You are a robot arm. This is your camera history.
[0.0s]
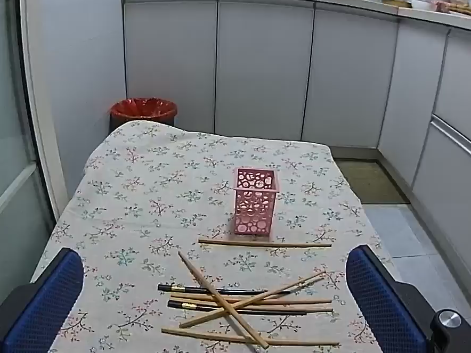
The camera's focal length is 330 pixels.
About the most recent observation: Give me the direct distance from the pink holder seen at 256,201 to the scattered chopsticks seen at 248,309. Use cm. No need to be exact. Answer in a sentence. Measured in 3D, the distance from the pink holder seen at 256,201 to the scattered chopsticks seen at 248,309 is 18cm.
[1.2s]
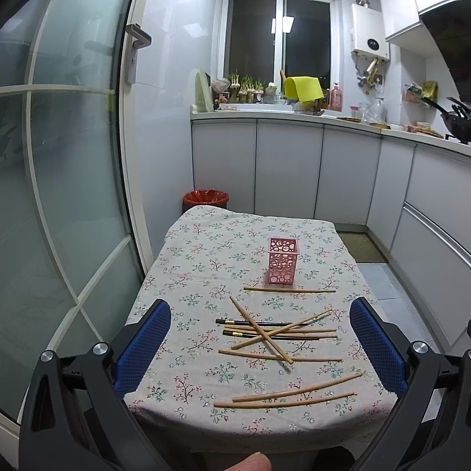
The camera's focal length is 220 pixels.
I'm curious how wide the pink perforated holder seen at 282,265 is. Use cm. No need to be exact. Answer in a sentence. The width of the pink perforated holder seen at 282,265 is 7cm.
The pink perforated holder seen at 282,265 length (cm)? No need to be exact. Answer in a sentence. The maximum extent of the pink perforated holder seen at 282,265 is roughly 12cm.
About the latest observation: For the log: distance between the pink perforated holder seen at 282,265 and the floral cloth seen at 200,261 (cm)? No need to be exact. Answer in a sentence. distance from the pink perforated holder seen at 282,265 to the floral cloth seen at 200,261 is roughly 25cm
